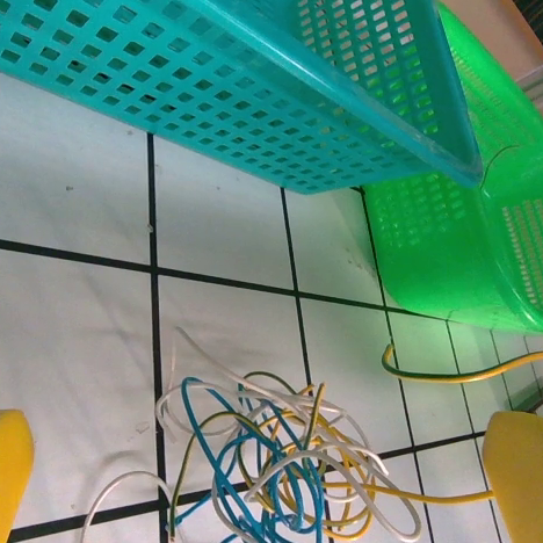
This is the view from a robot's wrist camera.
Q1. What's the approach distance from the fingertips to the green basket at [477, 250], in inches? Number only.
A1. 6.8

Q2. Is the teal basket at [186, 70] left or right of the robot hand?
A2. left

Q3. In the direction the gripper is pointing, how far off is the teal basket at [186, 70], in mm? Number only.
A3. 132

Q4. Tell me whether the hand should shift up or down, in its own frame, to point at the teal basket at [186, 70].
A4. up

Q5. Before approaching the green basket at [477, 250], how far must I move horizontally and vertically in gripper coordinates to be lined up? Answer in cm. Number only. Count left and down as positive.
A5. [-13.0, 3.6]

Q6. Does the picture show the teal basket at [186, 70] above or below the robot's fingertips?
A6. above

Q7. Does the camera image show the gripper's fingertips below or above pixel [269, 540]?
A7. above

